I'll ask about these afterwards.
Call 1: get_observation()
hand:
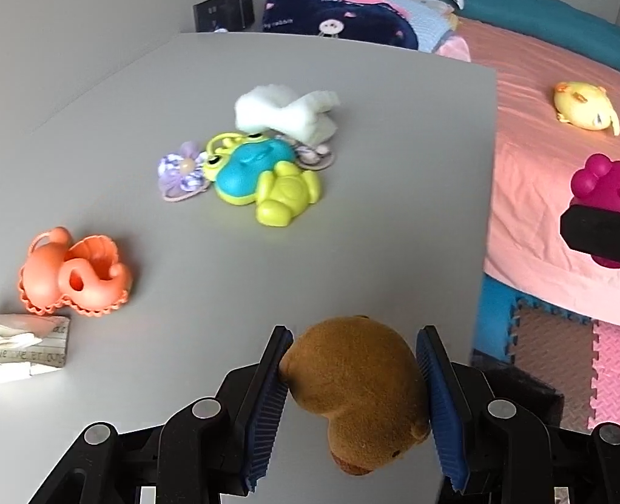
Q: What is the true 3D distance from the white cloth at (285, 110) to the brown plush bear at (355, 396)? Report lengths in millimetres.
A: 164
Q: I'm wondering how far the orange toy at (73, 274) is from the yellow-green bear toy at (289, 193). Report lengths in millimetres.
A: 131
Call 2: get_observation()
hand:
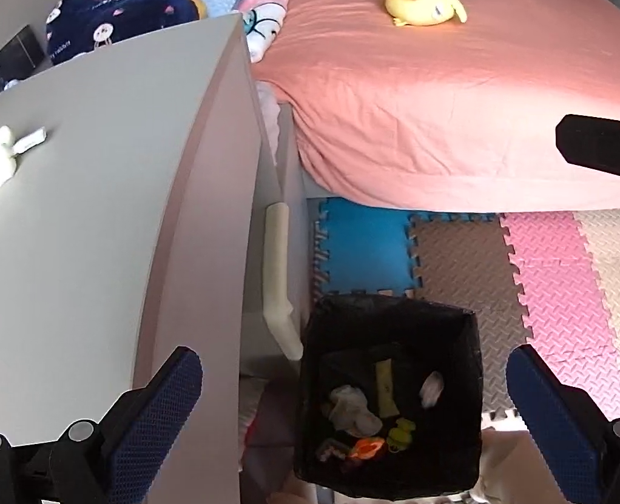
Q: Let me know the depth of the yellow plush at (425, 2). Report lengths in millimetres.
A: 780
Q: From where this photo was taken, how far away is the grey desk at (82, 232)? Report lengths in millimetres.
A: 199
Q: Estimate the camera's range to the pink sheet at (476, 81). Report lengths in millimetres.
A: 704
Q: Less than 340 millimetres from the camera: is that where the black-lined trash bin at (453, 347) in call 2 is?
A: no
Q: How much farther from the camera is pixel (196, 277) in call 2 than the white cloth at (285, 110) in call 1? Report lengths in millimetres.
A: 40
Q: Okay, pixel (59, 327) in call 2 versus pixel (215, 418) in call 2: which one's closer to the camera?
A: pixel (59, 327) in call 2
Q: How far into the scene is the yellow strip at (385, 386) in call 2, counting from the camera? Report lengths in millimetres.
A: 804
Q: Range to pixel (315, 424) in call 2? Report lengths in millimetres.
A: 744
